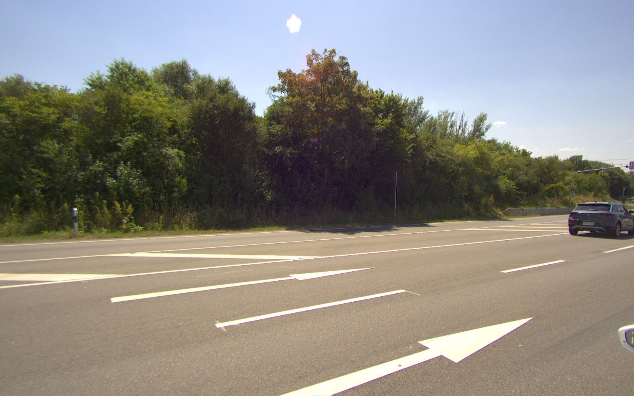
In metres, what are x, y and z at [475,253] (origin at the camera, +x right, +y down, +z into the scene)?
(4.26, 1.40, 8.88)

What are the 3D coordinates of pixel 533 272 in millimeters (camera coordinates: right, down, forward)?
(4422, 1440, 6717)

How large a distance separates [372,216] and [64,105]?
18.8 m

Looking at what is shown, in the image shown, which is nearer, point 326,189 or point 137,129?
point 137,129

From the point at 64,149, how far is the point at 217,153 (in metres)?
7.07

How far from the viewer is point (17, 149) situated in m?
14.7

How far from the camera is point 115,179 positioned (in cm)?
1501

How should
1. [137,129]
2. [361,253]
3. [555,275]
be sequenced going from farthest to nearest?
[137,129] → [361,253] → [555,275]

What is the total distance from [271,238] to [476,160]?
87.7 feet

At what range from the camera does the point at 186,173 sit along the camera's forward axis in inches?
678

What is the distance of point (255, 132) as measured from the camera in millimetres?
19683

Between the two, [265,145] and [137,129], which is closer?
[137,129]

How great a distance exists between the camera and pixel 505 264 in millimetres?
7549

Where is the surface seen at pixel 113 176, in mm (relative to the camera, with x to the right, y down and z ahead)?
(-9995, -1128, 15778)

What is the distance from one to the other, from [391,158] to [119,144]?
18.0 m

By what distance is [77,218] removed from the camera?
535 inches

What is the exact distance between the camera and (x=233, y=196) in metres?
18.7

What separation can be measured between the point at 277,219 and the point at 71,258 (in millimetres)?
11524

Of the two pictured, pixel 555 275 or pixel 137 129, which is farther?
pixel 137 129

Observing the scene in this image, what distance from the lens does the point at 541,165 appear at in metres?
45.1

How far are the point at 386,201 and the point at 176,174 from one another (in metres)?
15.8

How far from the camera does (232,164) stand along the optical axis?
18.8 metres

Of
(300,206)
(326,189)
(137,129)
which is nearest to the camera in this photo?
(137,129)
